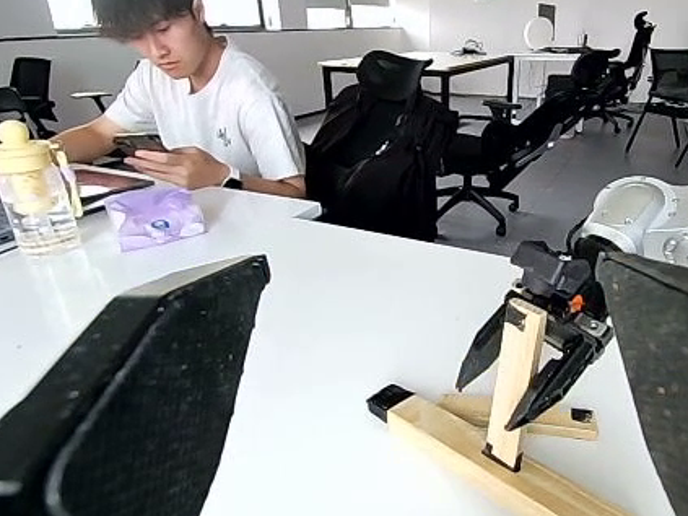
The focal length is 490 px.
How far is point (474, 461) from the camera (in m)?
0.357
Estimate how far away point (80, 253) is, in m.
0.707
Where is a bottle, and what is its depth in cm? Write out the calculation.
Pixel: (28, 176)
Opposite edges: (14, 121), (56, 248)
Apparent span = sqrt((56 - 14)^2 + (248 - 121)^2) = 134 px
Physical span: about 17.7 cm
Distance from the camera = focal length * physical span / apparent span = 490 * 17.7 / 134 = 64.7 cm
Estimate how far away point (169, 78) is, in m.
1.118
